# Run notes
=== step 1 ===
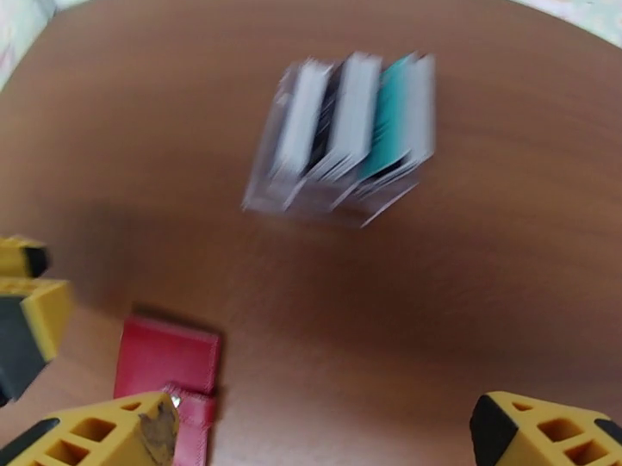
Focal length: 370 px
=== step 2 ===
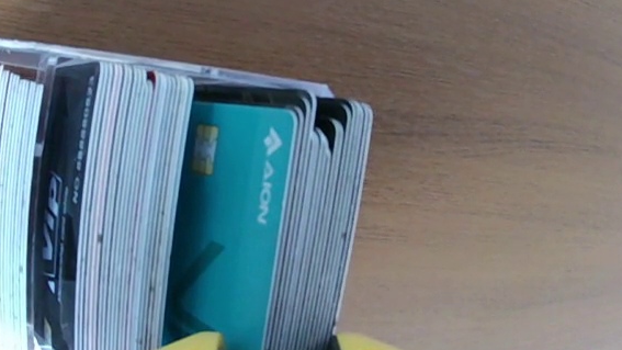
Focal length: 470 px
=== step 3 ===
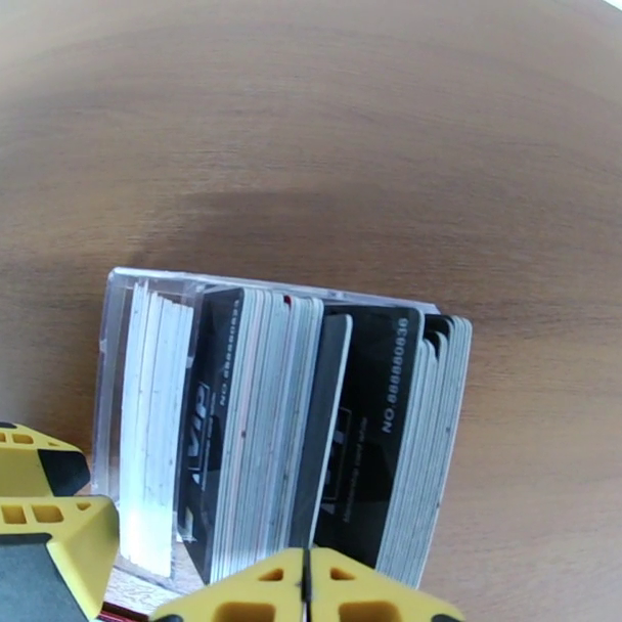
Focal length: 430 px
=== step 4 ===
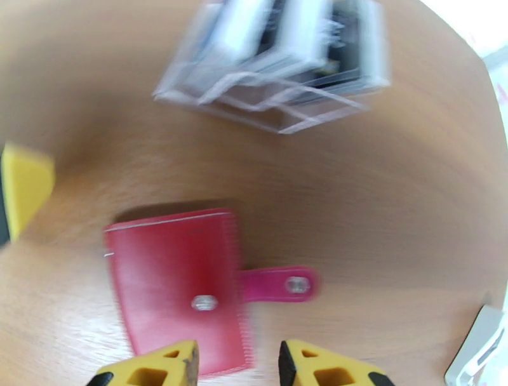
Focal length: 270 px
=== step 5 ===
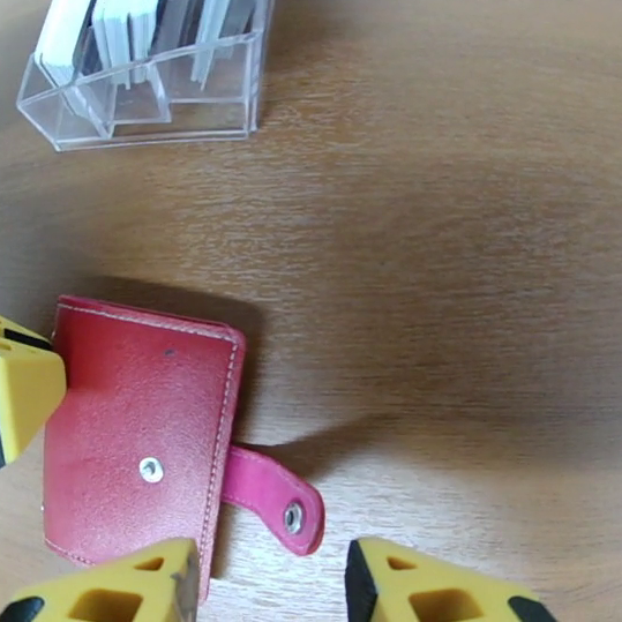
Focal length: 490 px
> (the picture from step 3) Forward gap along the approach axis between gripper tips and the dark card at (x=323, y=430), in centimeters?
2.5
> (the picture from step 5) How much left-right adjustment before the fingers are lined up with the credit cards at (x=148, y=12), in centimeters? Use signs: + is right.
-4.1
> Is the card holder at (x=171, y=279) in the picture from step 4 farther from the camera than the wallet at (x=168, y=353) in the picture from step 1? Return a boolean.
False
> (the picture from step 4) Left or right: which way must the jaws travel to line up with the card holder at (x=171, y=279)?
left
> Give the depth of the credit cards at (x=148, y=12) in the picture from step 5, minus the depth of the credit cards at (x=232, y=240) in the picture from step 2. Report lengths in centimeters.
2.0
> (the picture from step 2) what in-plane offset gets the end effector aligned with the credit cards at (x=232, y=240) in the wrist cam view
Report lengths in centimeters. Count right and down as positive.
[-1.5, -2.0]
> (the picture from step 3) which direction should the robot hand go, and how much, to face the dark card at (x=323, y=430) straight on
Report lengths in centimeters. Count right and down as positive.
[-0.2, -1.6]
